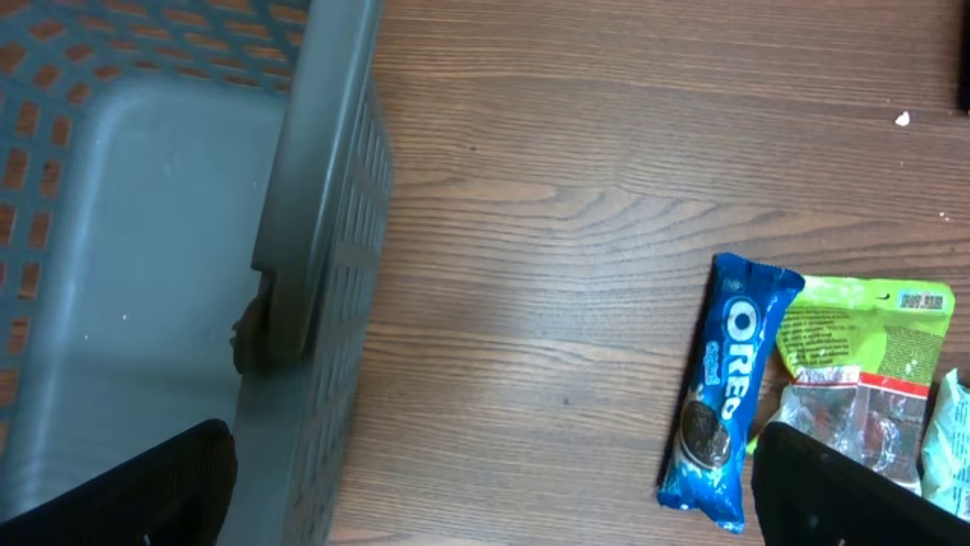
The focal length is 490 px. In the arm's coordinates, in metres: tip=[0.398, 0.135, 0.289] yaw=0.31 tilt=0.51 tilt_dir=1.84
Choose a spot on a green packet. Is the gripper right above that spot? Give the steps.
Green packet: at (864, 326)
Where the gripper would land: (477, 336)
Offset right in the image ≈ 0.286 m
Offset up in the image ≈ 0.010 m
Image right, in the arm's axes = (cos(yaw), sin(yaw)) = (cos(0.31), sin(0.31)) = (0.952, 0.305)
Image up, in the arm's axes = (-sin(yaw), cos(yaw)) = (-0.305, 0.952)
Move = offset right × image right + offset up × image up = 0.286 × (0.952, 0.305) + 0.010 × (-0.305, 0.952) = (0.269, 0.097) m
New position = tip + move = (0.398, 0.135) + (0.269, 0.097) = (0.667, 0.232) m
Length of the move = √(0.269² + 0.097²) = 0.286 m
Lined up (within 0.02 m)? 0.286 ≥ 0.02, so no
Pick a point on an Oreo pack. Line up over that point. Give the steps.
Oreo pack: at (755, 288)
Where the gripper would land: (477, 336)
Offset right in the image ≈ 0.203 m
Offset up in the image ≈ 0.038 m
Image right, in the arm's axes = (cos(yaw), sin(yaw)) = (cos(0.31), sin(0.31)) = (0.952, 0.305)
Image up, in the arm's axes = (-sin(yaw), cos(yaw)) = (-0.305, 0.952)
Move = offset right × image right + offset up × image up = 0.203 × (0.952, 0.305) + 0.038 × (-0.305, 0.952) = (0.182, 0.098) m
New position = tip + move = (0.398, 0.135) + (0.182, 0.098) = (0.580, 0.233) m
Length of the move = √(0.182² + 0.098²) = 0.207 m
Lined up before moving (within 0.02 m)? 0.207 ≥ 0.02, so no
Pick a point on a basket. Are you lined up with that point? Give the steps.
Basket: at (197, 153)
Where the gripper would land: (477, 336)
Offset right in the image ≈ -0.213 m
Offset up in the image ≈ 0.136 m
Image right, in the arm's axes = (cos(yaw), sin(yaw)) = (cos(0.31), sin(0.31)) = (0.952, 0.305)
Image up, in the arm's axes = (-sin(yaw), cos(yaw)) = (-0.305, 0.952)
Move = offset right × image right + offset up × image up = -0.213 × (0.952, 0.305) + 0.136 × (-0.305, 0.952) = (-0.244, 0.065) m
New position = tip + move = (0.398, 0.135) + (-0.244, 0.065) = (0.154, 0.200) m
Length of the move = √((-0.244)² + 0.065²) = 0.253 m
Lined up (within 0.02 m)? 0.253 ≥ 0.02, so no
